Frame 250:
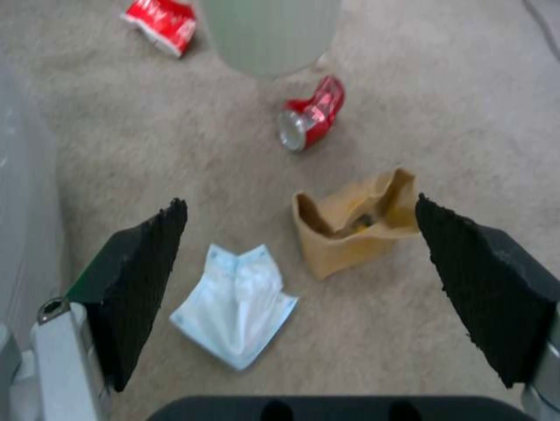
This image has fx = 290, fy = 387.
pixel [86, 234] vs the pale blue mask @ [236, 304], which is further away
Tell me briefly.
Pixel [86, 234].
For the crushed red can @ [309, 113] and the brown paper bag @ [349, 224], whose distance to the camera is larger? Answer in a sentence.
It's the crushed red can.
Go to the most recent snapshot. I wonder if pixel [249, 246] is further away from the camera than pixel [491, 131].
No.
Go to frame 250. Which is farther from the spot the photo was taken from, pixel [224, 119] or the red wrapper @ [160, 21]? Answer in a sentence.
It's the red wrapper @ [160, 21].
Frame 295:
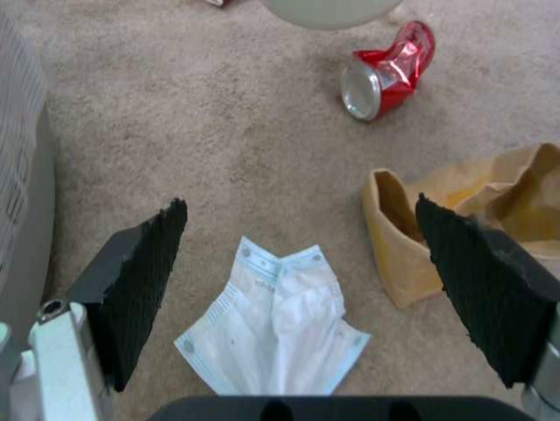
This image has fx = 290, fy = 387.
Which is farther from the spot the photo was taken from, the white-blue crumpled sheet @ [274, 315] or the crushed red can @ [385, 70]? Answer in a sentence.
The crushed red can is more distant.
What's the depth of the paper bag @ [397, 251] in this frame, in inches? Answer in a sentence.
The depth is 7.8 in.
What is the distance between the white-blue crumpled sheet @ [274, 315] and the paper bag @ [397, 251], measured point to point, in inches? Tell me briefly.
Around 3.7 in, point to point.
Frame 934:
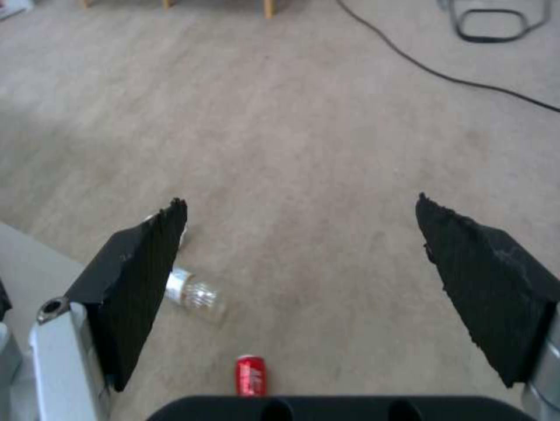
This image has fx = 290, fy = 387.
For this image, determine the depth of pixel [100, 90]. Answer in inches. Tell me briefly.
About 47.0 in.
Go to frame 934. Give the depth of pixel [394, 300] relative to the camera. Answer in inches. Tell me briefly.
20.7 in.
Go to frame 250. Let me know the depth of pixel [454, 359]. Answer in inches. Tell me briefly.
Around 12.5 in.
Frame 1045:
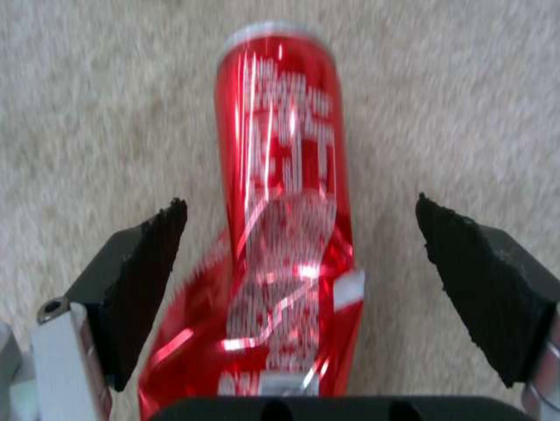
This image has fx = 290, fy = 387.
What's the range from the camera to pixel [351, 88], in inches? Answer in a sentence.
Pixel [351, 88] sits about 6.3 in away.
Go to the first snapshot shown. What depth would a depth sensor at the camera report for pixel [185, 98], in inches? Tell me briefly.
Depth: 19.5 in.
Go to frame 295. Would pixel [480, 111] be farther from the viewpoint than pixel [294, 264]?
Yes.
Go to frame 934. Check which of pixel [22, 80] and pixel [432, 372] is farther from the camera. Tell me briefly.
Pixel [22, 80], by depth.
